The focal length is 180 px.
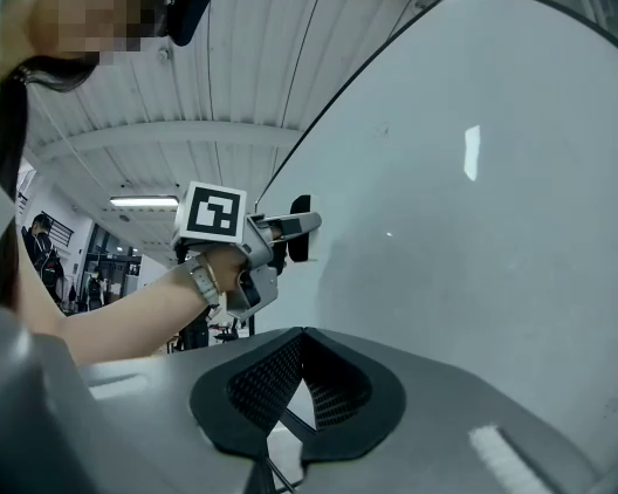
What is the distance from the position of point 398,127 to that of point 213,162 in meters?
2.18

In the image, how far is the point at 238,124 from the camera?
140.1 cm

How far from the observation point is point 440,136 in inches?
7.28

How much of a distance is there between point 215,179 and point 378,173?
94.92 inches

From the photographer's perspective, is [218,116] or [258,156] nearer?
[218,116]

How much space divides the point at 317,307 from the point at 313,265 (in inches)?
3.74

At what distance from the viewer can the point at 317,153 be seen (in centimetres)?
43.7

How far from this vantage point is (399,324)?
21.5 cm

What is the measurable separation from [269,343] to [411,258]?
207 mm

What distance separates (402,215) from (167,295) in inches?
12.24

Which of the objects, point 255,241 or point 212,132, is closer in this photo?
point 255,241

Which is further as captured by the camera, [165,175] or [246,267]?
[165,175]

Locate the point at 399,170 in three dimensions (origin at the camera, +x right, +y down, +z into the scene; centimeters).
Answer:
(13.8, -11.7, 24.0)

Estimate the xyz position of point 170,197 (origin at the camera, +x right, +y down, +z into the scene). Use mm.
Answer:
(-1760, -635, 1866)

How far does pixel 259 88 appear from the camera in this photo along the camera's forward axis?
44.73 inches

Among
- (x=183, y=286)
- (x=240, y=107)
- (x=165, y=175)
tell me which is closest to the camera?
(x=183, y=286)

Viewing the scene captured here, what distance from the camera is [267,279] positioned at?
211mm

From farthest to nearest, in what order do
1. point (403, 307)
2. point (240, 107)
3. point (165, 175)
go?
point (165, 175), point (240, 107), point (403, 307)

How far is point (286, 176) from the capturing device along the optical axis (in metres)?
0.59

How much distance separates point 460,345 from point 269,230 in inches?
10.33

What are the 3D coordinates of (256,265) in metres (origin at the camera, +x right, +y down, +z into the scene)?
(-0.058, 0.020, 0.190)

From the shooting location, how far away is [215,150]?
1.67 metres

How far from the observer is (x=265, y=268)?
0.21 meters
